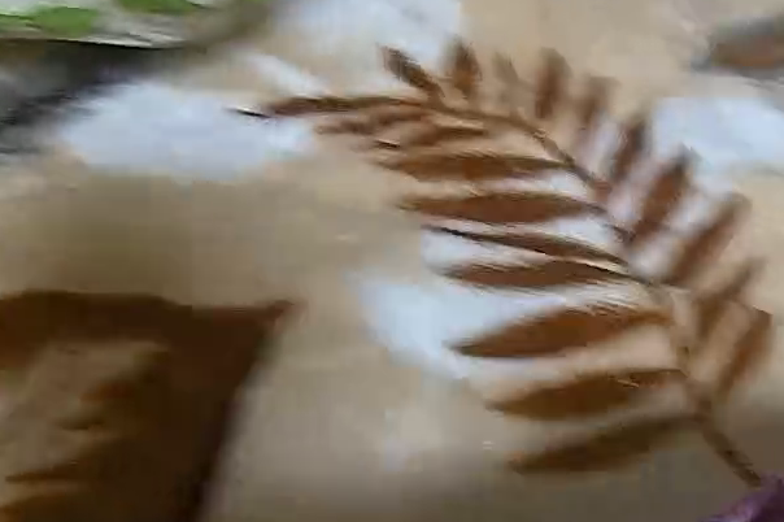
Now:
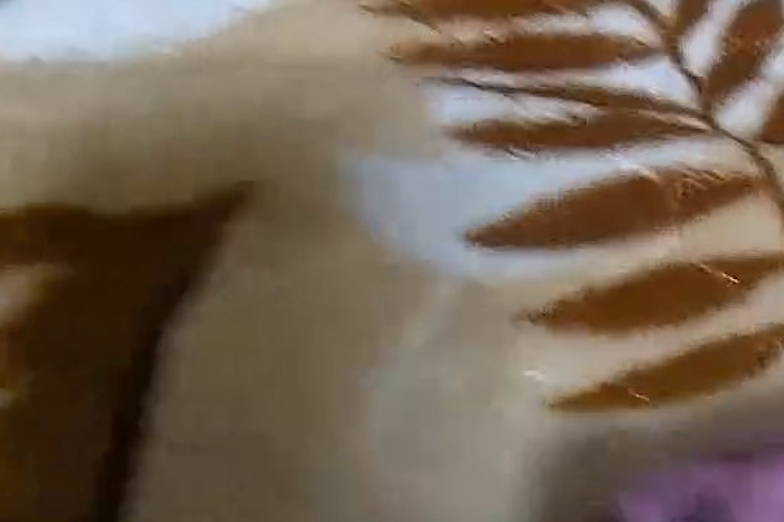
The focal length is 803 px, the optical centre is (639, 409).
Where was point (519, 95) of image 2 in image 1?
[488, 242]
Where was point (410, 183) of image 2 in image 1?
[410, 304]
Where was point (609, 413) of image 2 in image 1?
[549, 475]
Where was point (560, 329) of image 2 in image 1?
[513, 415]
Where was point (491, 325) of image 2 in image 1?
[466, 410]
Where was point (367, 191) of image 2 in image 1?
[381, 309]
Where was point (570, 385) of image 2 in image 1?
[522, 454]
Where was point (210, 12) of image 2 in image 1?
[259, 152]
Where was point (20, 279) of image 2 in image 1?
[123, 350]
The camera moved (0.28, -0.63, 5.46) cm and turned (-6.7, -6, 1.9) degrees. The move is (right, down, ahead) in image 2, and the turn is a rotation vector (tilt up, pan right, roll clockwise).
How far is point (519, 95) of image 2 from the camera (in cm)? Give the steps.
In image 1: (488, 242)
Lens distortion: too large to triangulate
Estimated depth ≈ 13.5 cm
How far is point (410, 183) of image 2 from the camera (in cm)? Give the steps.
In image 1: (410, 304)
Lens distortion: too large to triangulate
Estimated depth ≈ 12.4 cm
